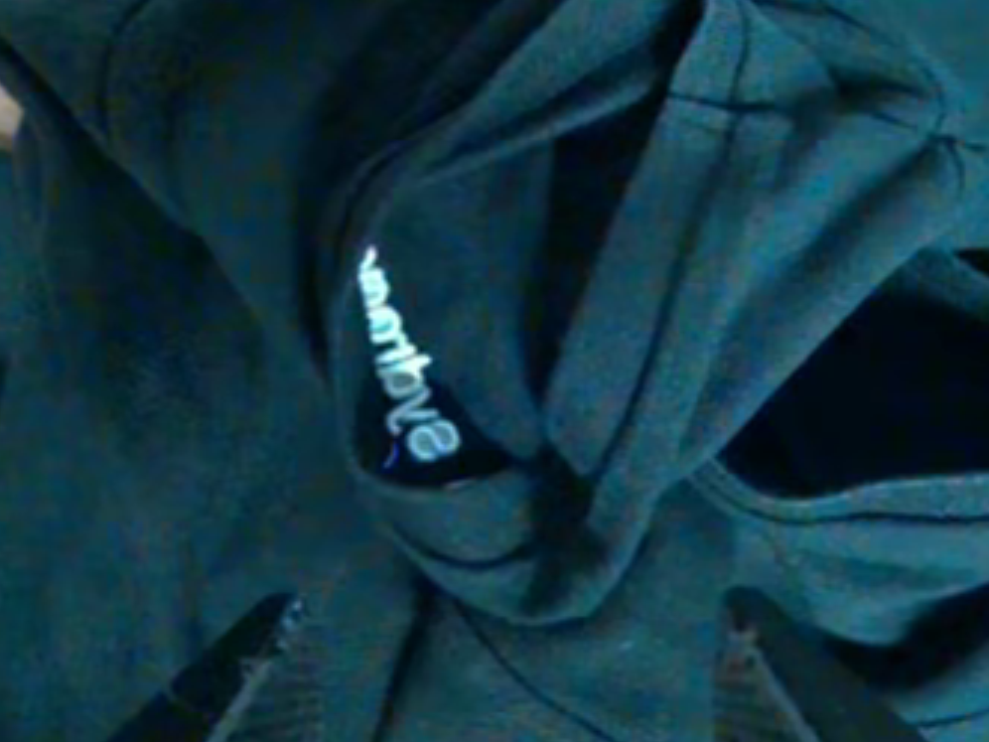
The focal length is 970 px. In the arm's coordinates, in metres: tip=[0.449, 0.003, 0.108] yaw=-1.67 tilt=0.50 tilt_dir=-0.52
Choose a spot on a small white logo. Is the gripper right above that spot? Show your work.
Small white logo: at (418, 418)
Spot straight below the gripper: (400, 494)
Offset right in the picture ≈ 0.003 m
Offset up in the picture ≈ 0.013 m
Picture right, in the arm's axes = (cos(yaw), sin(yaw)) = (cos(-1.67), sin(-1.67)) = (-0.099, -0.995)
Picture up, in the arm's axes = (-sin(yaw), cos(yaw)) = (0.995, -0.099)
Move = offset right × picture right + offset up × picture up = 0.003 × (-0.099, -0.995) + 0.013 × (0.995, -0.099) = (0.013, -0.004) m
Target = tip + move = (0.449, 0.003) + (0.013, -0.004) = (0.462, -0.001) m
Distance to move = √(0.013² + (-0.004)²) = 0.014 m
Lined up (within 0.02 m)? 0.014 < 0.02, so yes
